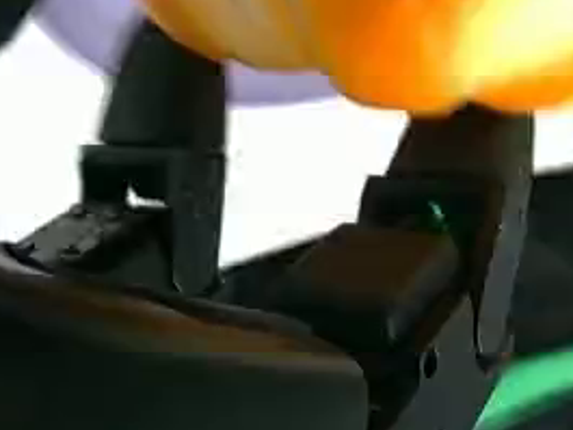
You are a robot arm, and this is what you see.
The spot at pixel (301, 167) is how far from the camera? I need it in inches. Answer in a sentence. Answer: The z-distance from the camera to the spot at pixel (301, 167) is 16 in.
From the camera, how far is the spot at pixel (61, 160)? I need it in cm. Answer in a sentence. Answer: The estimated depth of the spot at pixel (61, 160) from the camera is 33 cm.
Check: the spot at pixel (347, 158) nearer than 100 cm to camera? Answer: yes
